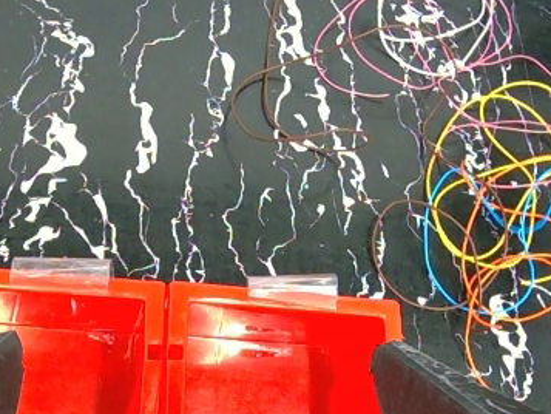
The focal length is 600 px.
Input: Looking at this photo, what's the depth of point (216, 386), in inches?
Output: 13.5 in
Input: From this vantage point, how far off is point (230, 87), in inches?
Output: 17.1 in
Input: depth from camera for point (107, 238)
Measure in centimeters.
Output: 36.5 cm
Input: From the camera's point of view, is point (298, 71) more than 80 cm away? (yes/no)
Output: no
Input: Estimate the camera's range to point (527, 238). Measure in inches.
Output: 17.8 in
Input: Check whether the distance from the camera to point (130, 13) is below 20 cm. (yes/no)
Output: no
